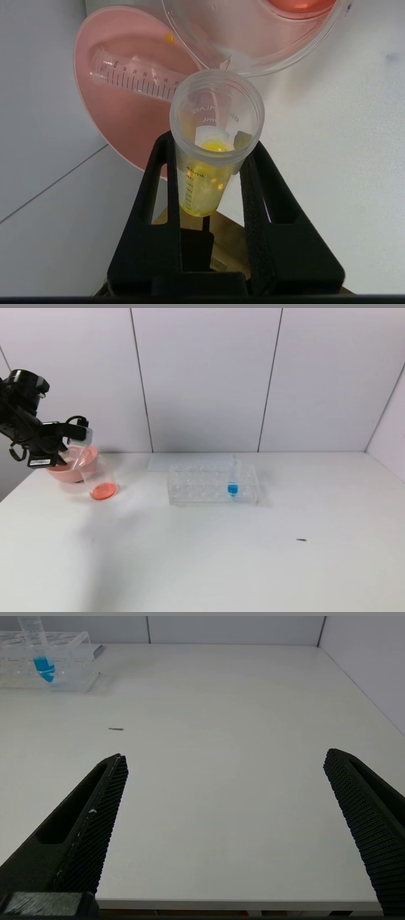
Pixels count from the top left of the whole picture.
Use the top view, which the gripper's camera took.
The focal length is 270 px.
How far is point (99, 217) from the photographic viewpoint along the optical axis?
52.9 cm

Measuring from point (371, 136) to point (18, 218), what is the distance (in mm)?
405

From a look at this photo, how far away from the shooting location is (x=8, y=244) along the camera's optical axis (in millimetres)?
344

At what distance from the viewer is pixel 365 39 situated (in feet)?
0.61

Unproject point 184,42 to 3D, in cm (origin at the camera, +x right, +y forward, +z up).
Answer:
(-0.9, 13.0, 5.3)

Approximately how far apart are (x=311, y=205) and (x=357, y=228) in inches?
1.76

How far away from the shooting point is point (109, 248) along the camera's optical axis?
63.5cm

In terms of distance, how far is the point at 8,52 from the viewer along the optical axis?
23.9 cm

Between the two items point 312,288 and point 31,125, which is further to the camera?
point 31,125

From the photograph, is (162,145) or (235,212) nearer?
(162,145)

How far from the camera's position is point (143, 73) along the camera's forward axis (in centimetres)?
23.1

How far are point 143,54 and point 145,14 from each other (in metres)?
0.09

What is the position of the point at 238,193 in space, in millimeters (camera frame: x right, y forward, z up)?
(43, 331, -50)

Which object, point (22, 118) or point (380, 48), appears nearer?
point (380, 48)

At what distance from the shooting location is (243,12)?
21.3 cm

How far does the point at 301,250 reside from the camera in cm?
7.2
